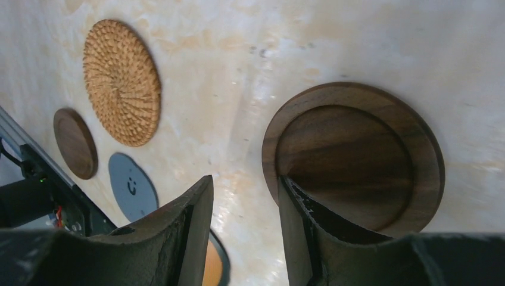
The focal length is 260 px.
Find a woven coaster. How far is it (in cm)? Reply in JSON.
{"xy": [121, 80], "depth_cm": 21.4}
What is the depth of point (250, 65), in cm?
14.8
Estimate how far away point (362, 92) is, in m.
0.114
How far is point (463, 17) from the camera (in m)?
0.093
